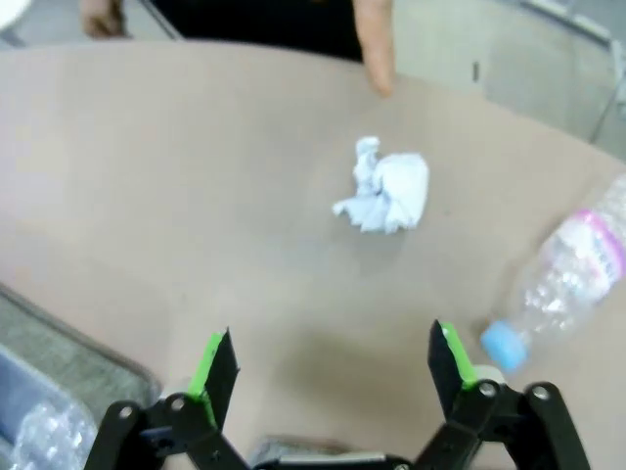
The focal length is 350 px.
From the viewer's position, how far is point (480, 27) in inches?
45.19

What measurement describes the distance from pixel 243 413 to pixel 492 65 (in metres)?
1.411

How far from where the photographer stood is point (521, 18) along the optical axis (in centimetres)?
112.8

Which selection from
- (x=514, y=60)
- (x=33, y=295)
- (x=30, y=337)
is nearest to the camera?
(x=30, y=337)

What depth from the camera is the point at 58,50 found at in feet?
1.006

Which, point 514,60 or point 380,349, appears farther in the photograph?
point 514,60

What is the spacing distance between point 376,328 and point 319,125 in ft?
0.485

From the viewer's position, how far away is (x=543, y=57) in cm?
110.0

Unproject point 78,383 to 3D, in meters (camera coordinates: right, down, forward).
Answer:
(-0.155, 0.093, 0.192)

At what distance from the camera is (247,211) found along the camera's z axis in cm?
25.1

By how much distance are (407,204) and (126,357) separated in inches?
9.45

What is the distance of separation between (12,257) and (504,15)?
173.2 cm

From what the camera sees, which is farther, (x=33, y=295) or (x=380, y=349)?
(x=33, y=295)

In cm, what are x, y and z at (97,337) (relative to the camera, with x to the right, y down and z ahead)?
(-18.0, 7.9, 25.9)

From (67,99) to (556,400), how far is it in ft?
1.434

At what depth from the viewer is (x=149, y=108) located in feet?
0.897

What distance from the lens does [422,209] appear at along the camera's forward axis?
21.3 cm

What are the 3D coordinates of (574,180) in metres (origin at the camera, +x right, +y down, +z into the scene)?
(0.204, -0.049, 0.221)

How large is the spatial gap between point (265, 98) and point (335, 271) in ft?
0.464

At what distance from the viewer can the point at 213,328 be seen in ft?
0.807

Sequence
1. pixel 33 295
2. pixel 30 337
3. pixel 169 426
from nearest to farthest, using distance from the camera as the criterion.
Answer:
pixel 169 426, pixel 30 337, pixel 33 295

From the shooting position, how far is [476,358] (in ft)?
0.719

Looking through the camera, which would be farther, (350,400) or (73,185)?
(73,185)
